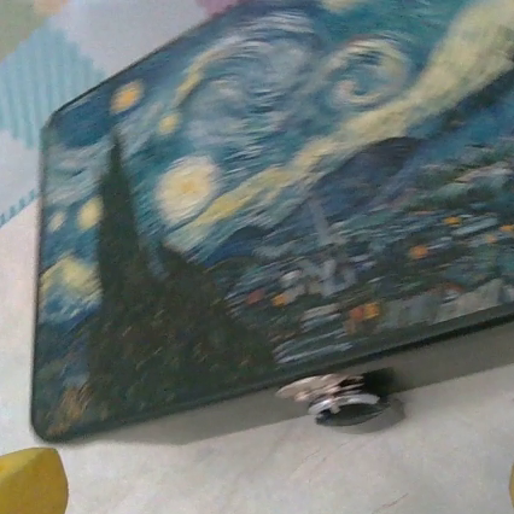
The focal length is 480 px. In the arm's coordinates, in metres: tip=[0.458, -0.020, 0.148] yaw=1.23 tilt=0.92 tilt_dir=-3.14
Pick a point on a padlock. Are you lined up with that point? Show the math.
Padlock: at (339, 399)
Going straight down, the gripper lands at: (410, 476)
Error right in the picture ≈ -0.012 m
Error up in the picture ≈ 0.025 m
Picture right, in the arm's axes = (cos(yaw), sin(yaw)) = (cos(1.23), sin(1.23)) = (0.334, 0.942)
Picture up, in the arm's axes = (-sin(yaw), cos(yaw)) = (-0.942, 0.334)
Move = error right × picture right + error up × picture up = -0.012 × (0.334, 0.942) + 0.025 × (-0.942, 0.334) = (-0.028, -0.003) m
Target = tip + move = (0.458, -0.020) + (-0.028, -0.003) = (0.430, -0.023) m
Distance to move = √((-0.028)² + (-0.003)²) = 0.028 m
Lined up (within 0.02 m)? 0.028 ≥ 0.02, so no
